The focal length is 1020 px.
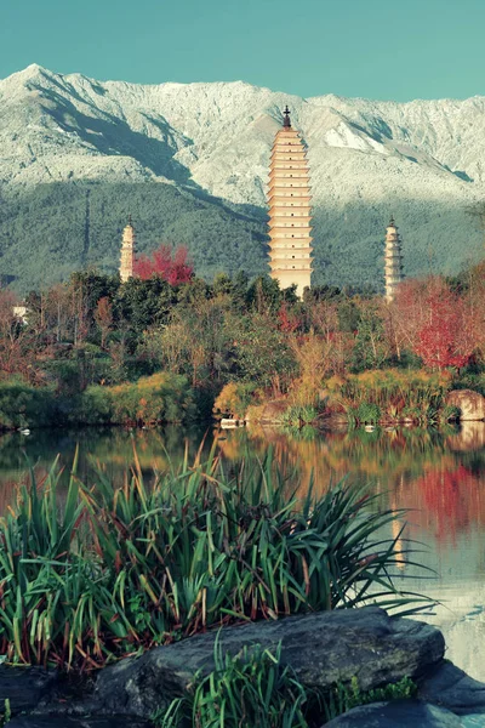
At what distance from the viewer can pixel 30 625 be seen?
5.80 metres

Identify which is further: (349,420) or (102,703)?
(349,420)

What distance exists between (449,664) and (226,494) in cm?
157

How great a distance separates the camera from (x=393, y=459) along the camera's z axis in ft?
57.5

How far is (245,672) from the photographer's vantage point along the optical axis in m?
4.86

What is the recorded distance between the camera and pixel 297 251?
5006cm

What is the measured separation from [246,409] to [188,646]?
21.2m

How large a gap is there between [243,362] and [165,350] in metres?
2.68

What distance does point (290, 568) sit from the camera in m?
5.81

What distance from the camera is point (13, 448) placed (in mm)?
20859

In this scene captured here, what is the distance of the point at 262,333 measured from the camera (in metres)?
28.2

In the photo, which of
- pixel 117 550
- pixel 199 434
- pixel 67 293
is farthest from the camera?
pixel 67 293

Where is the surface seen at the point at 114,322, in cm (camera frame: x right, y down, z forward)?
(-422, -138, 3369)

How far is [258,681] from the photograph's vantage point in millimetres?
4723

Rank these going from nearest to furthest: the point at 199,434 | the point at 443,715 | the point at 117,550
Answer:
1. the point at 443,715
2. the point at 117,550
3. the point at 199,434

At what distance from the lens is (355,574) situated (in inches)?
237

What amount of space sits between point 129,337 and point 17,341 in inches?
165

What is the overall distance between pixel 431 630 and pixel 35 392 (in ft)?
70.1

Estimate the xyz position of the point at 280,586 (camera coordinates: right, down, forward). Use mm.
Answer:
(213, 1240, 5695)

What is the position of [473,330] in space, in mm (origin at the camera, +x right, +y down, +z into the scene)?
(6504, -939, 28766)

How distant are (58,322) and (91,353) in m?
2.71

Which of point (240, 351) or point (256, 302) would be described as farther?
point (256, 302)

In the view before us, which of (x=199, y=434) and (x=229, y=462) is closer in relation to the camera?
(x=229, y=462)
